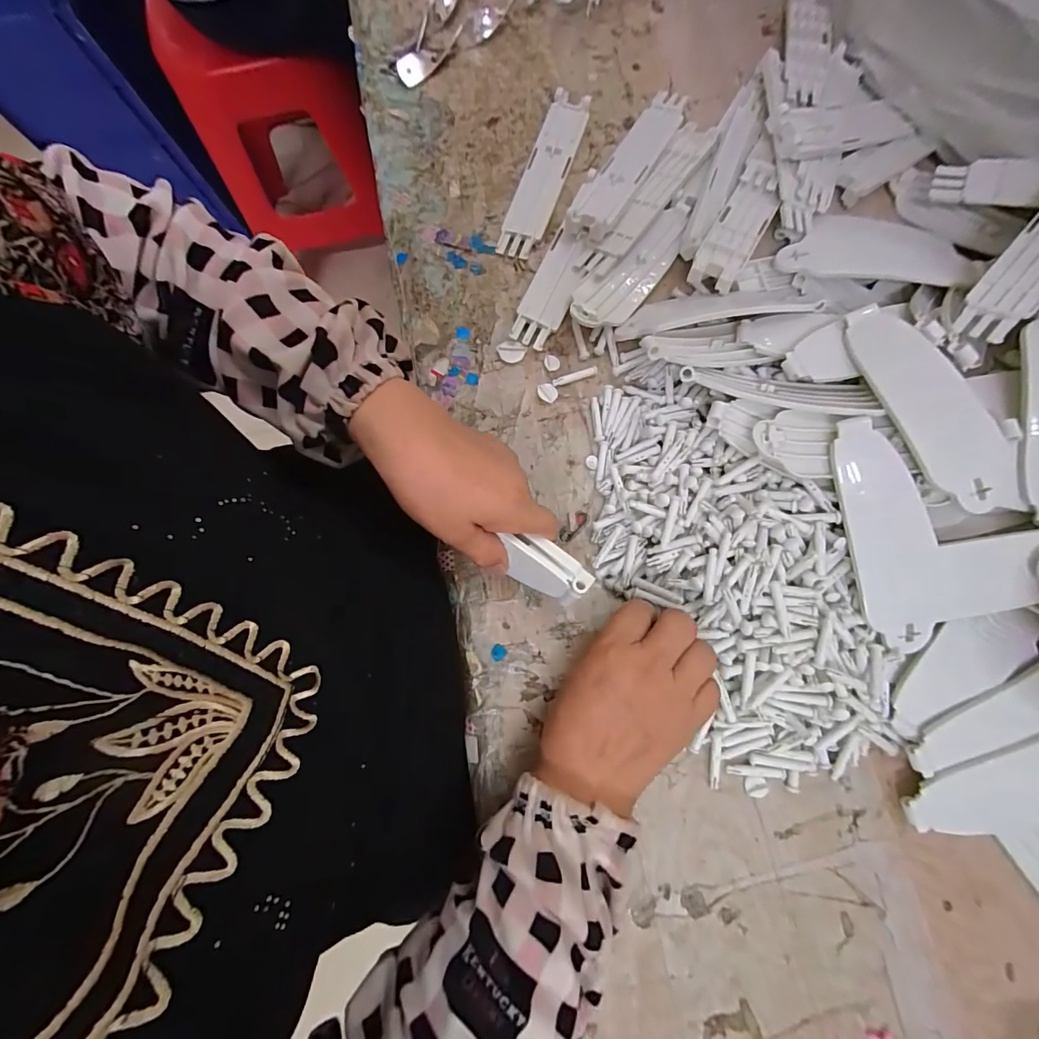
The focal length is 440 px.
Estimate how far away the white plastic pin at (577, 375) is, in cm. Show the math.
Edges: (552, 384), (597, 369)
Real span ≈ 4.0 cm
Span in pixels = √((597 − 552)² + (384 − 369)²) = 47 px
Depth = focal length × real span ÷ span in pixels = 440 × 4.0 ÷ 47 = 37.4 cm
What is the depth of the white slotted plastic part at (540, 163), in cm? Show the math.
Edges: (567, 93), (502, 256)
Real span ≈ 16.3 cm
Span in pixels = √((567 − 502)² + (256 − 93)²) = 175 px
Depth = focal length × real span ÷ span in pixels = 440 × 16.3 ÷ 175 = 41.0 cm
